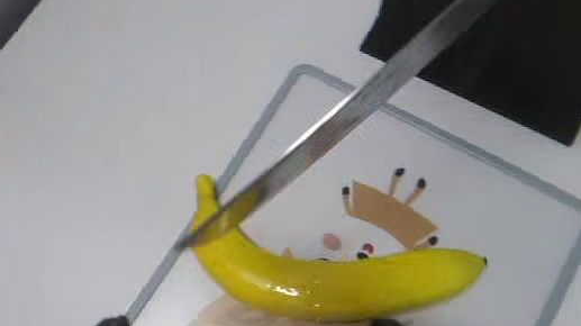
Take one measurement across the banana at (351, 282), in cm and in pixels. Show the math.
Actual span ≈ 15.0 cm
Opposite edges: (204, 268), (460, 293)
Span in pixels = √((460 − 204)² + (293 − 268)²) = 257 px
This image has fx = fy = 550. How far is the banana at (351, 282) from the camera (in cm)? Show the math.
Distance from the camera = focal length × actual span / span in pixels = 550 × 15.0 / 257 = 32.1 cm
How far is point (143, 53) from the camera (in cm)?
41.6
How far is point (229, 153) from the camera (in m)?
0.387
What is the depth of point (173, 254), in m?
0.363
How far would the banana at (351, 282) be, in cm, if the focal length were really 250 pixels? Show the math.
Distance from the camera = focal length × actual span / span in pixels = 250 × 15.0 / 257 = 14.6 cm
